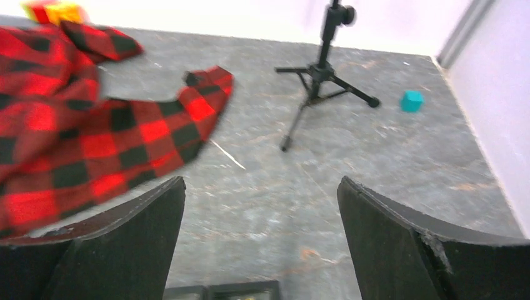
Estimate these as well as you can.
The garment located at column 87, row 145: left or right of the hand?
left

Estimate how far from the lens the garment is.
around 0.366 metres

